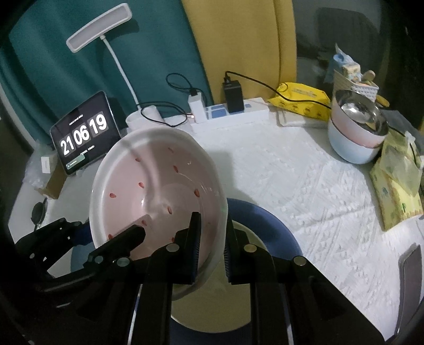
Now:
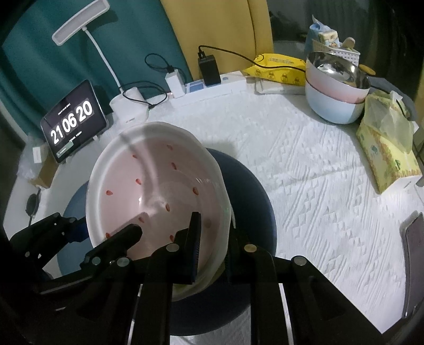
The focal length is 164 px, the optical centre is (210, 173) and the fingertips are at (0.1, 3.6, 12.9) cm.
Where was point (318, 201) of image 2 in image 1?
[333, 240]
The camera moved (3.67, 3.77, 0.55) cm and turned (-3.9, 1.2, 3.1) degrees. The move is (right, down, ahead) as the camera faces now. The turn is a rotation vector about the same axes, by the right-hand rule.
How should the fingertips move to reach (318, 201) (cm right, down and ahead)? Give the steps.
In image 1: (333, 240)
Lens distortion: too large to triangulate
Depth ≈ 16.9 cm
Right of the camera ≈ 13.5 cm
Down from the camera ≈ 3.4 cm
Offset = (right, down, depth) − fingertips = (13.5, 3.4, 16.9) − (0.1, 3.6, 12.9) = (13.4, -0.2, 4.0) cm
Between the fingers? no
